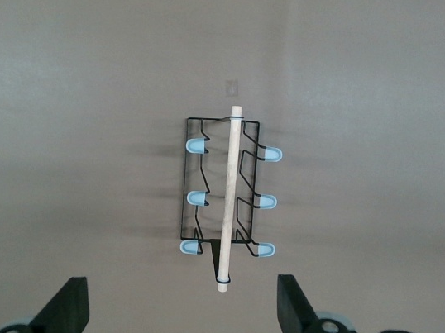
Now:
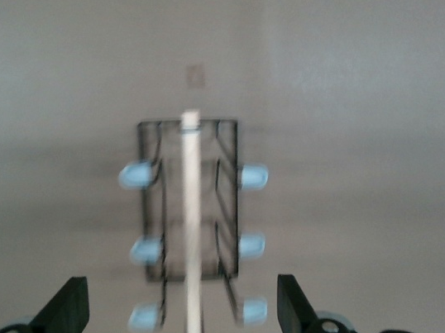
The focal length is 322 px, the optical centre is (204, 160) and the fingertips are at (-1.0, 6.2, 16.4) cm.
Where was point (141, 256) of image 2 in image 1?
[193, 202]
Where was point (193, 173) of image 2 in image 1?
[236, 146]
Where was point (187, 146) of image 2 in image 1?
[233, 127]
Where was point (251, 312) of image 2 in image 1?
[263, 249]
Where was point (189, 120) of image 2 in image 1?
[236, 110]
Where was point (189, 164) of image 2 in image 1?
[234, 139]
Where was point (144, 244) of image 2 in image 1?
[195, 193]
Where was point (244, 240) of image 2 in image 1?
[262, 197]
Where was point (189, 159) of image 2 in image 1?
[234, 136]
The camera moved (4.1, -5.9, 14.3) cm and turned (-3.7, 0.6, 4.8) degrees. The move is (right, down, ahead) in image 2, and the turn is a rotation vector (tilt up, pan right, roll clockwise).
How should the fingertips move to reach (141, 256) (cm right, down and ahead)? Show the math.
In image 1: (193, 202)
Lens distortion: small
With the camera's turn undone = (193, 202) rotated by (3.7, -0.6, -4.8) degrees = (192, 182)
Parallax in y = 182 - 256 = -74 px
Pixels from centre = 182 - 160 = 22 px
Depth = (focal length * move down - pixels from centre * move ahead) / parallax = (322 * (-5.9) - 22 * 14.3) / (-74) = (-1899.8 - 314.6) / (-74) = -2214.4 / (-74) = 29.9 cm
Right of the camera = (x - centre x) * depth / focal length = (141 - 204) * 29.9 / 322 = -5.8 cm
Down from the camera = (y - centre y) * depth / focal length = (256 - 160) * 29.9 / 322 = 8.9 cm
From the fingertips = (right, down, depth) - fingertips = (-5.8, 8.9, 29.9) - (-1.0, 6.2, 16.4) = (-4.8, 2.7, 13.5) cm
Would the fingertips close on that exact spot? no
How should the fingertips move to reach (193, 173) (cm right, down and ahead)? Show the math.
In image 1: (236, 146)
Lens distortion: small
With the camera's turn undone = (236, 146) rotated by (3.7, -0.6, -4.8) degrees = (231, 123)
Parallax in y = 123 - 173 = -50 px
Pixels from centre = 123 - 160 = -37 px
Depth = (focal length * move down - pixels from centre * move ahead) / parallax = (322 * (-5.9) - (-37) * 14.3) / (-50) = (-1899.8 - (-529.1)) / (-50) = -1370.7 / (-50) = 27.4 cm
Right of the camera = (x - centre x) * depth / focal length = (193 - 204) * 27.4 / 322 = -0.9 cm
Down from the camera = (y - centre y) * depth / focal length = (173 - 160) * 27.4 / 322 = 1.1 cm
From the fingertips = (right, down, depth) - fingertips = (-0.9, 1.1, 27.4) - (-1.0, 6.2, 16.4) = (0.1, -5.1, 11.0) cm
Would the fingertips close on that exact spot? no
